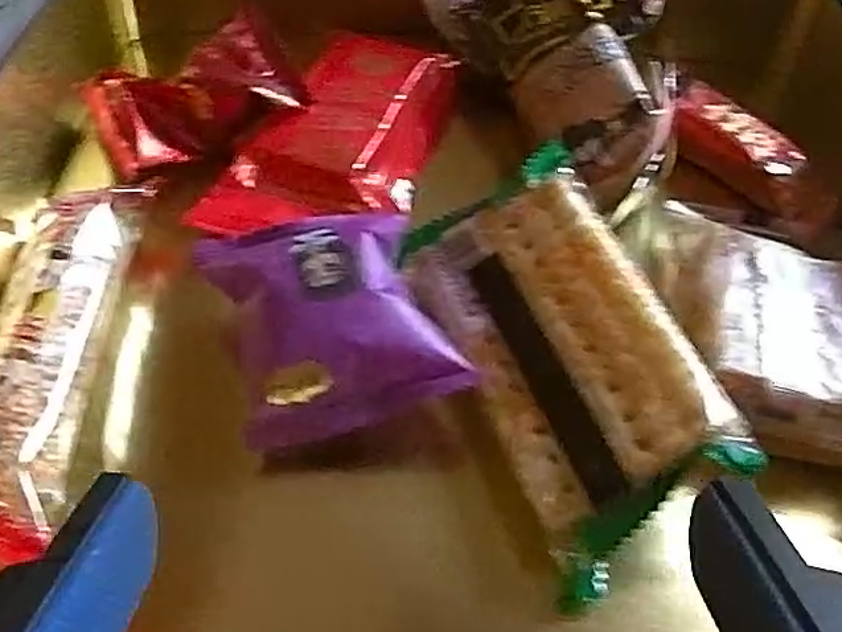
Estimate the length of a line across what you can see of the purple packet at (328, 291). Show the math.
Actual span ≈ 5.4 cm
Edges: (308, 219), (366, 424)
Apparent span = √((366 - 308)² + (424 - 219)²) = 213 px
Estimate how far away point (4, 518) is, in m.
0.15
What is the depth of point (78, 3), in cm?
25.5
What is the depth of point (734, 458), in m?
0.16
